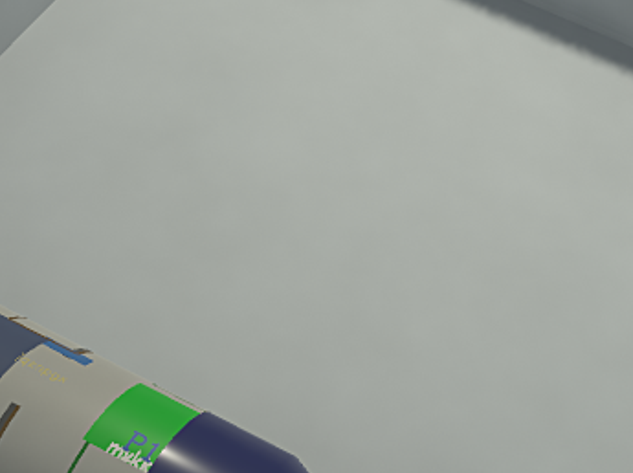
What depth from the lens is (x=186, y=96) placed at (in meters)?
0.51

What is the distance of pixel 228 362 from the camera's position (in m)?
0.43

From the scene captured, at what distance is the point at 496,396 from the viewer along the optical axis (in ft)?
1.39

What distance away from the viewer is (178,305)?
0.44m

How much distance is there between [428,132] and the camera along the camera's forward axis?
1.655 ft

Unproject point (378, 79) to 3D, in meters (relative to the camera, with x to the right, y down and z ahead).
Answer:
(0.034, -0.083, 0.523)

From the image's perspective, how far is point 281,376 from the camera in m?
0.42

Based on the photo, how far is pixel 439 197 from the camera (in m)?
0.48

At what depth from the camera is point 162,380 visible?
1.383 feet

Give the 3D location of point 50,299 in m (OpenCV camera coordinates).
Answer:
(-0.119, 0.029, 0.442)

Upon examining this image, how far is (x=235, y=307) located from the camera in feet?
1.45
